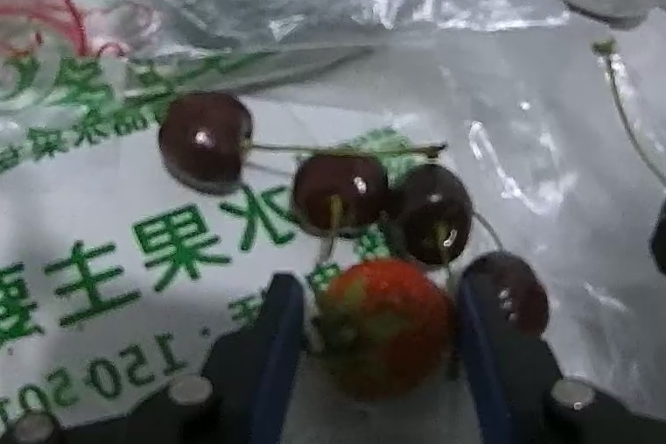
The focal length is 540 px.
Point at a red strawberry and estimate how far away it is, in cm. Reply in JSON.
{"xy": [384, 326], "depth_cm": 11.3}
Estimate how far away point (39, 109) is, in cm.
13.4
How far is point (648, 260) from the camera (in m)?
0.190
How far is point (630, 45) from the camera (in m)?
0.318
